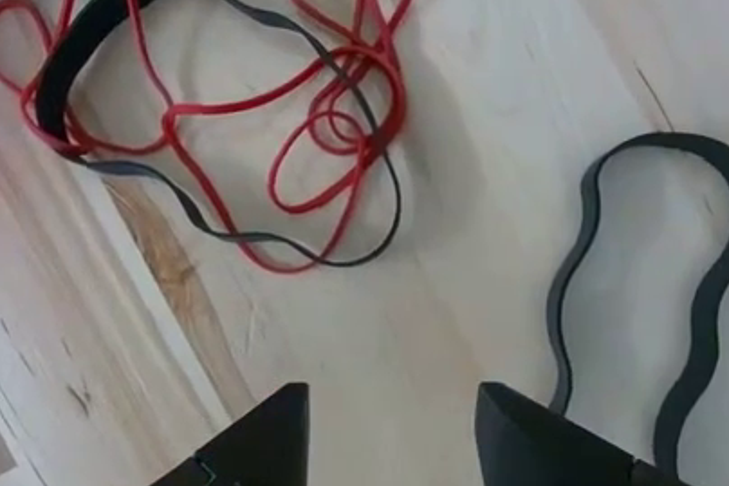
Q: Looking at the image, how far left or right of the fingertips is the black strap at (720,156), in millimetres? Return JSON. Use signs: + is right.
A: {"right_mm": 110}
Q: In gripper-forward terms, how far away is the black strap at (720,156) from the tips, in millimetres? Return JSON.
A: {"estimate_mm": 98}
